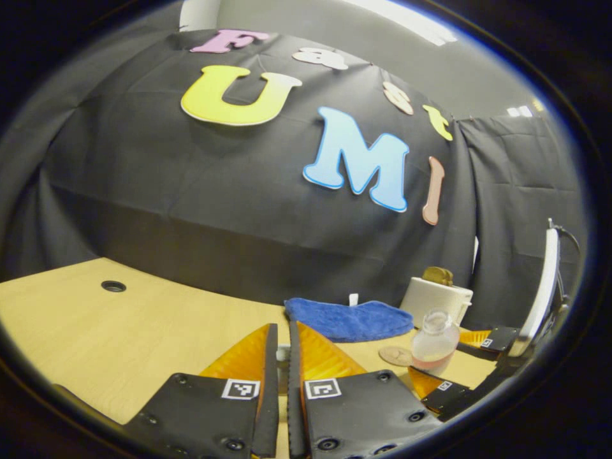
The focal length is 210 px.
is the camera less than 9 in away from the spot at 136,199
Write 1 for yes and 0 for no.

0

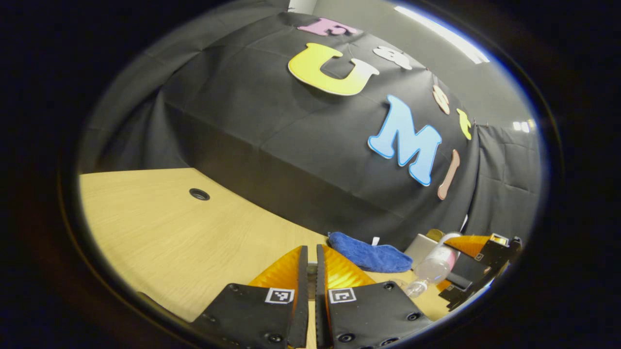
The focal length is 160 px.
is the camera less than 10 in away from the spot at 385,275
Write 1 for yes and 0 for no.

0

